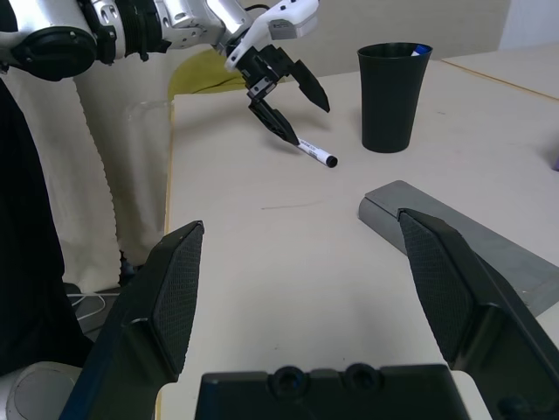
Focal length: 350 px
Operator: Depth reading at pixel 506,249? [millimetres]
Robot: 252mm
Operator: does pixel 431,253 sit closer to the lens than pixel 47,36 does
Robot: Yes
Operator: What's the z-distance of pixel 200,295 from the camera? [millimetres]
Robot: 278mm
Operator: I'd like to know which is nearer the camera: pixel 551,213 or pixel 99,186.
Robot: Pixel 551,213
Operator: please estimate depth for pixel 94,48
[millimetres]
Robot: 344mm
